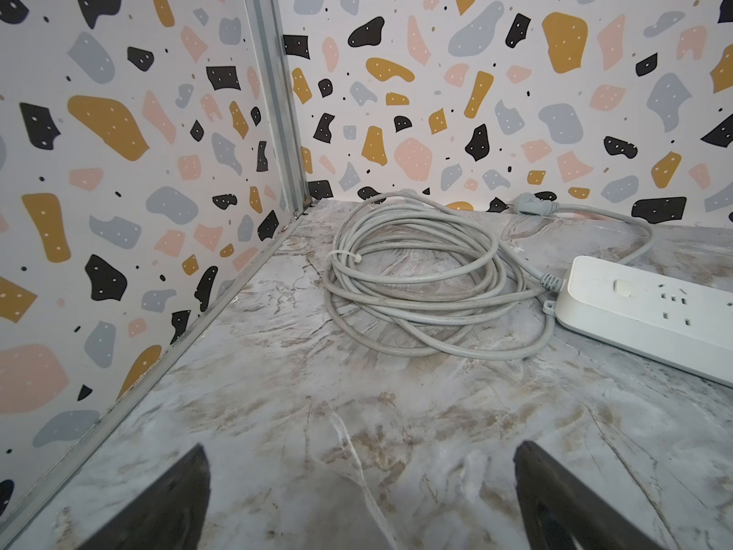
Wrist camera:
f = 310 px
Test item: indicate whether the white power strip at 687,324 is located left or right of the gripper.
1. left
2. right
2
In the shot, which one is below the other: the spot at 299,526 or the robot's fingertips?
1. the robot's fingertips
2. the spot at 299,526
2
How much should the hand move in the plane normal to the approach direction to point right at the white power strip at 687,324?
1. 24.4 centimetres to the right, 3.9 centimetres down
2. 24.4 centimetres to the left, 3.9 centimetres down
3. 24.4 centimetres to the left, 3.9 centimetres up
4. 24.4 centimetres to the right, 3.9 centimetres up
1
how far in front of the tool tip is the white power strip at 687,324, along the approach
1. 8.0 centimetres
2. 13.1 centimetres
2
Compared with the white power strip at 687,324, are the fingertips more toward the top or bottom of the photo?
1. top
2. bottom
2
